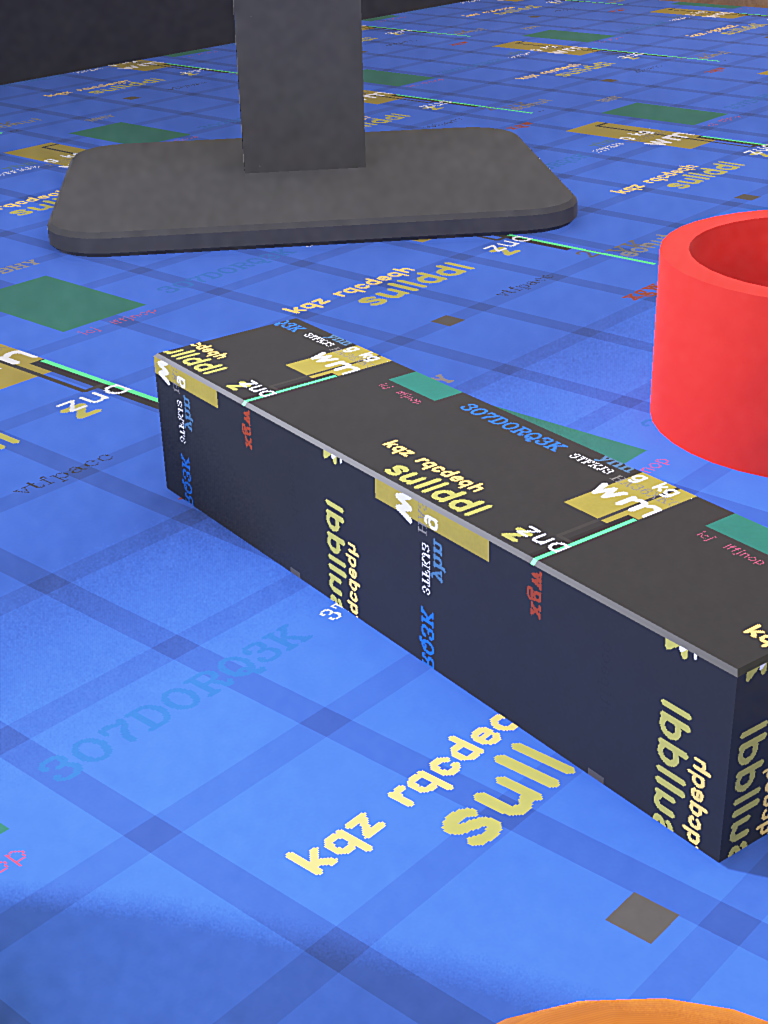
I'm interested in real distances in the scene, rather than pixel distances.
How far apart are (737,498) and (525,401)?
0.083 m

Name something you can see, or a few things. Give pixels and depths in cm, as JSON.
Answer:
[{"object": "box", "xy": [496, 561], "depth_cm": 26.7}]

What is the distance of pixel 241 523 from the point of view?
348mm

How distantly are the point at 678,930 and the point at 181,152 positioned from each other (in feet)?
1.791

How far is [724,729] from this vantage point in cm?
23.0

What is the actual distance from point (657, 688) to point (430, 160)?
47.0 centimetres

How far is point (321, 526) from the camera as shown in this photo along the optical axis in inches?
12.47

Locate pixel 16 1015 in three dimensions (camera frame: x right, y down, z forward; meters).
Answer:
(-0.055, 0.075, 0.215)

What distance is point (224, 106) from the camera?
852 mm

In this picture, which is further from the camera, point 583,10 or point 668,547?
point 583,10

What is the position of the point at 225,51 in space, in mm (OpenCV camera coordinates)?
(-114, -331, 1039)

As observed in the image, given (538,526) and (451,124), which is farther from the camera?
(451,124)

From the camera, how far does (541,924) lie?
0.229 metres

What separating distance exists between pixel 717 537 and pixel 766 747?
0.044 m

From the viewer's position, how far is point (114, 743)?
277mm

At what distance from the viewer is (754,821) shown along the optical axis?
24.3 cm

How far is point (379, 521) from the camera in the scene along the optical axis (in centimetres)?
29.6

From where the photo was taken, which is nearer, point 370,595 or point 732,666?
point 732,666
